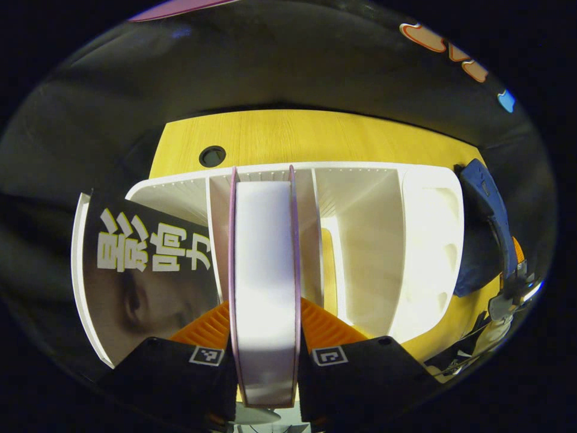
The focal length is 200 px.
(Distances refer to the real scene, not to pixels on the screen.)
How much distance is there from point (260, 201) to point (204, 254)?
0.132m

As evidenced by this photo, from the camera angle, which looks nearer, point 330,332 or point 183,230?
point 330,332

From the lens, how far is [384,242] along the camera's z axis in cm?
19.0

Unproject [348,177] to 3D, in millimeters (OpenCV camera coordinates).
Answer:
(59, -42, 177)

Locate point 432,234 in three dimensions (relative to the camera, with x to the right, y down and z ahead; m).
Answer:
(0.156, 0.021, 0.164)

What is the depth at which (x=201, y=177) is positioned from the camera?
0.134m

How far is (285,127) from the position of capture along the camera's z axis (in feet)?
1.235

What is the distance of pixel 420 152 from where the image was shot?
1.335ft

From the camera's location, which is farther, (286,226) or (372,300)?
(372,300)

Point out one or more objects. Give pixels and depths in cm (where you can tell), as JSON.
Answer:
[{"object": "yellow wooden table", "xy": [304, 139], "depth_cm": 37.5}, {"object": "blue schoolbag", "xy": [484, 228]}, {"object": "dark-covered book", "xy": [148, 264], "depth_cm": 11.3}, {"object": "white bookshelf", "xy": [425, 240], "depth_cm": 16.1}]

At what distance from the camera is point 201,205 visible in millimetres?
192

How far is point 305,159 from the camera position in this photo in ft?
1.196

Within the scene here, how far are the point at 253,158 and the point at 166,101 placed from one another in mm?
239

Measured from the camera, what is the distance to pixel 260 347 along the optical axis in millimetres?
80

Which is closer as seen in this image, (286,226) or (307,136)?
(286,226)

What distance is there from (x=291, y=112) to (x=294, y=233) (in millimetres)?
403

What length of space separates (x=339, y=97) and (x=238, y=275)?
0.409 meters

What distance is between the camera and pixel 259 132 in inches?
14.50
